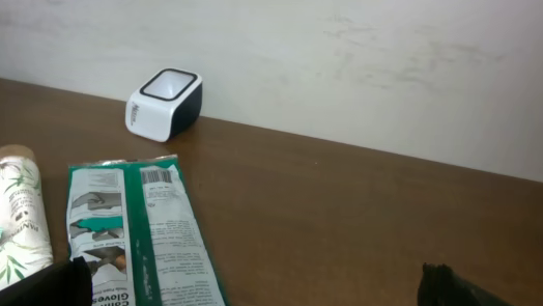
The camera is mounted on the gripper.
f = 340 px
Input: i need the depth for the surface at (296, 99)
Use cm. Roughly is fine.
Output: roughly 60cm
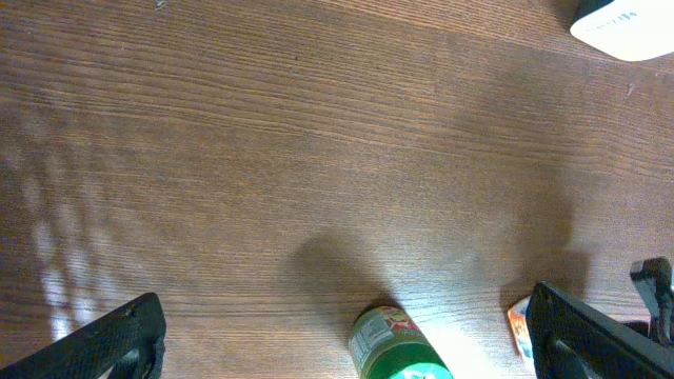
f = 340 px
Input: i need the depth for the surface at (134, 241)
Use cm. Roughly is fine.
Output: roughly 27cm
